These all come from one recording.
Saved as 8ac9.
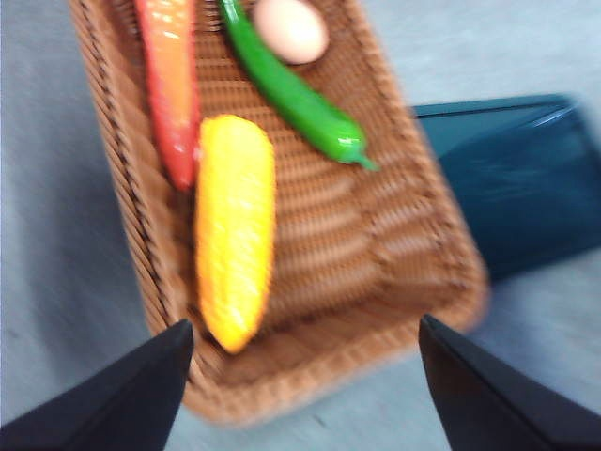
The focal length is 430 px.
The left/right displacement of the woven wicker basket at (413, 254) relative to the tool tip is 0.07 m right.
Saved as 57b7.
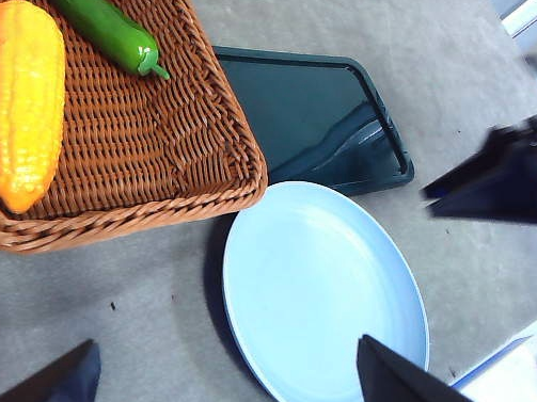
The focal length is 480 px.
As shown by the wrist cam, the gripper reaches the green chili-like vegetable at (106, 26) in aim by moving up.
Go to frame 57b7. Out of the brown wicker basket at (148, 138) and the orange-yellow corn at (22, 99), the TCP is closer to the orange-yellow corn.
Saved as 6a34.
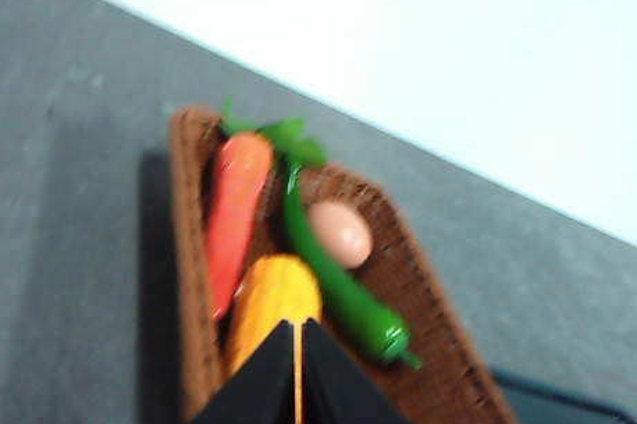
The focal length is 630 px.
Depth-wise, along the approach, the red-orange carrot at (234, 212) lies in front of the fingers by 0.26 m.
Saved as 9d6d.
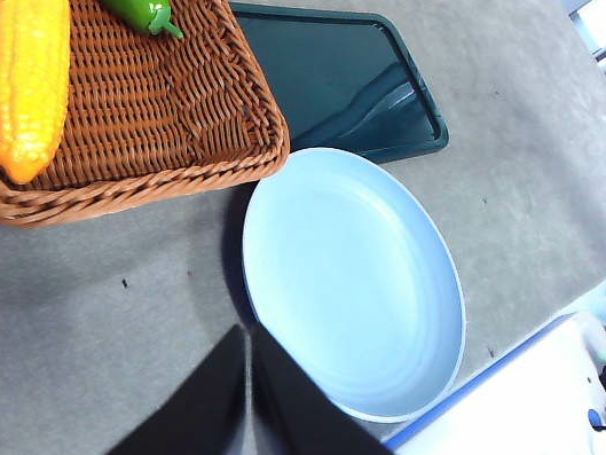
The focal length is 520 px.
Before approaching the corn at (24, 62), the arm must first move 0.12 m left and 0.05 m up.
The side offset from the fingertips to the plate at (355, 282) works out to 0.08 m right.
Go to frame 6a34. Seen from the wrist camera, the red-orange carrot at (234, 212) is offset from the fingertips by 0.04 m left.
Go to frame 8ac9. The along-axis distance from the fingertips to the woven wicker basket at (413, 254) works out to 0.16 m.
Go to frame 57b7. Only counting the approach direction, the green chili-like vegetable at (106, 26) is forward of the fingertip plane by 0.27 m.
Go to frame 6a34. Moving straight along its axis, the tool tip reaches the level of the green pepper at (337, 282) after 0.27 m.
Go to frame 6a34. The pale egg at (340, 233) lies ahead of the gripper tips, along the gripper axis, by 0.32 m.
